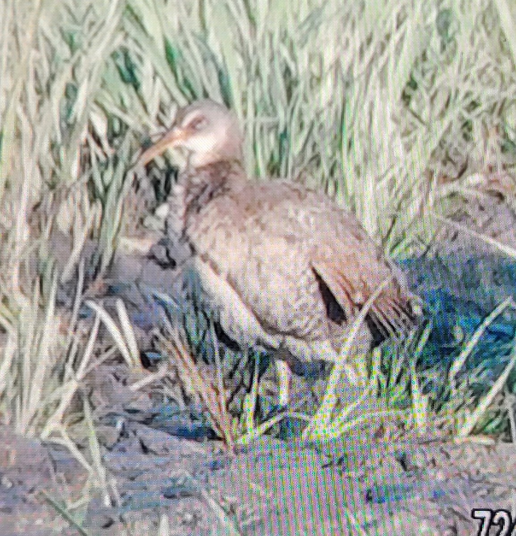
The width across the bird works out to 0.15 m.
